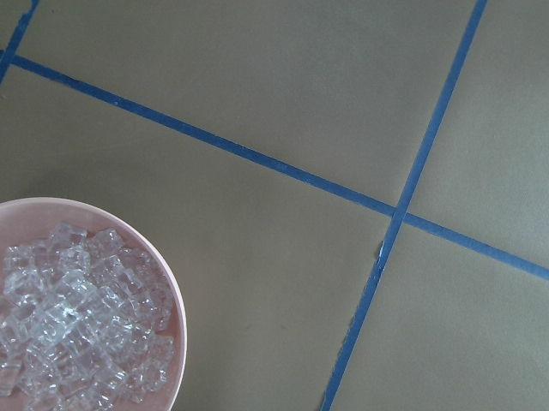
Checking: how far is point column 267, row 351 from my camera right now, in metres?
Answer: 0.366 metres
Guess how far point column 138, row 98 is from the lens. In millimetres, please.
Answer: 378 millimetres
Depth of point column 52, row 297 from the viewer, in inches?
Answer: 12.6 inches
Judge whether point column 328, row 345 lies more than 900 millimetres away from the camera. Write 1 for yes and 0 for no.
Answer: 0
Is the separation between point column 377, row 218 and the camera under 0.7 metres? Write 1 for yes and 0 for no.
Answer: 1
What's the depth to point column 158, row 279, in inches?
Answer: 13.0 inches
